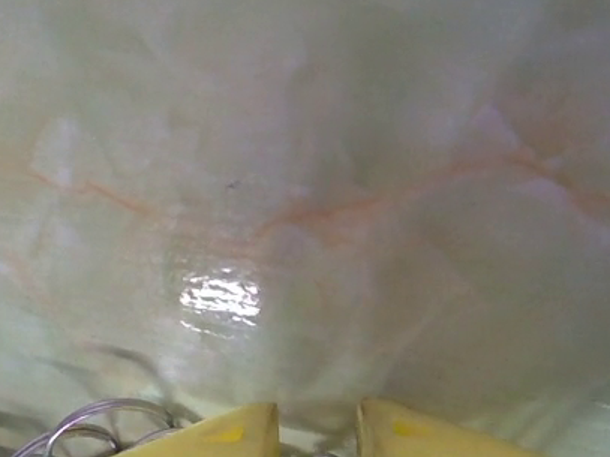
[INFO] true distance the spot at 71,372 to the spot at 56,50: 5.9 centimeters
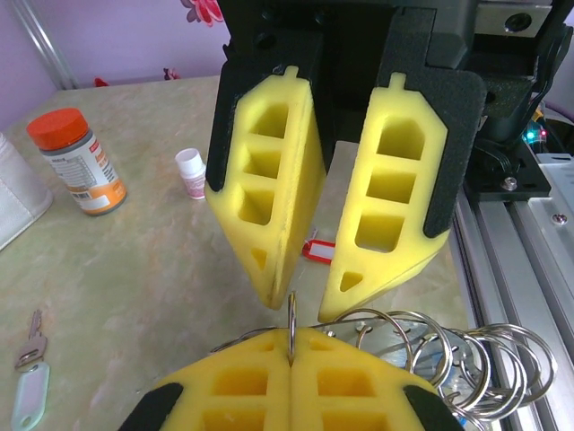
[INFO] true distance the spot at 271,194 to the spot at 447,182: 4.5 centimeters
